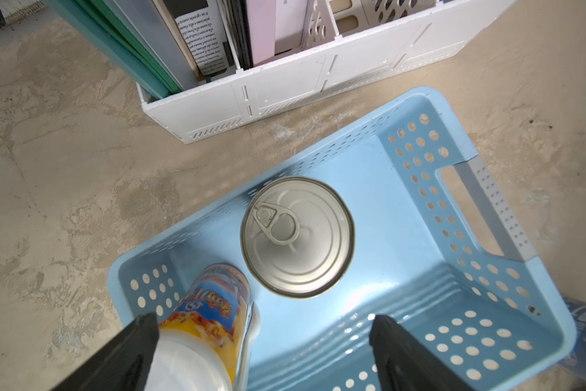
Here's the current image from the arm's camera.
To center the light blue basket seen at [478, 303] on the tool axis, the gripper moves 20.8 cm to the right and 9.9 cm down.
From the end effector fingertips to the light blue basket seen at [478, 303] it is 24.8 cm.
